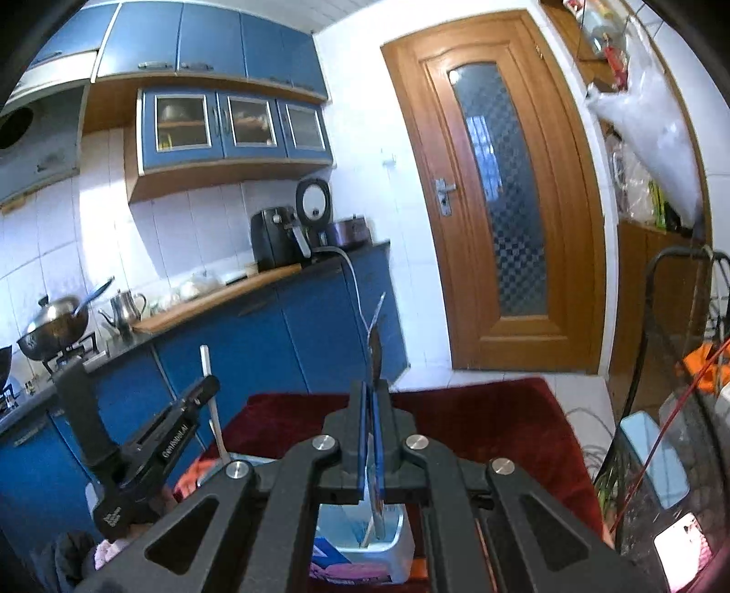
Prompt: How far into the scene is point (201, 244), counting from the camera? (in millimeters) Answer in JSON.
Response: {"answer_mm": 1142}

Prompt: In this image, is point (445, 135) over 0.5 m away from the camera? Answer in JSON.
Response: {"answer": true}

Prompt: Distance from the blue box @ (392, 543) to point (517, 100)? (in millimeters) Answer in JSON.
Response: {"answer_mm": 1486}

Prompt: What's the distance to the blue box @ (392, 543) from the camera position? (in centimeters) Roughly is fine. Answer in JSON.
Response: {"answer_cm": 16}

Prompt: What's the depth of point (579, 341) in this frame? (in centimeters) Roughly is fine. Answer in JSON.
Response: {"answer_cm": 109}

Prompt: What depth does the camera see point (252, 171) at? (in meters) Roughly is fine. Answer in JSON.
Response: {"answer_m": 1.17}

